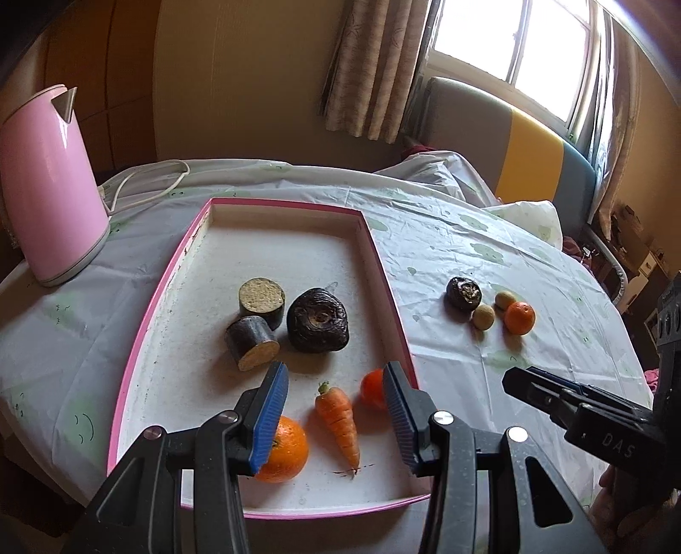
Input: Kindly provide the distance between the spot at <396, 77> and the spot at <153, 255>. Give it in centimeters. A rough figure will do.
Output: They're about 106 centimeters apart.
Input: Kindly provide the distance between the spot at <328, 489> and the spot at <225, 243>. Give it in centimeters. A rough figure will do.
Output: They're about 25 centimeters apart.
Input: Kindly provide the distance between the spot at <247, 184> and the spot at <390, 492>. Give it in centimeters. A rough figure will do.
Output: They're about 42 centimeters apart.
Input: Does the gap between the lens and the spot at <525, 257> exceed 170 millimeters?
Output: yes
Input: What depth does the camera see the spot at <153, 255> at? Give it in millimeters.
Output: Its depth is about 239 millimeters.
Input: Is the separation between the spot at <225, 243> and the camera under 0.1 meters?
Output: no
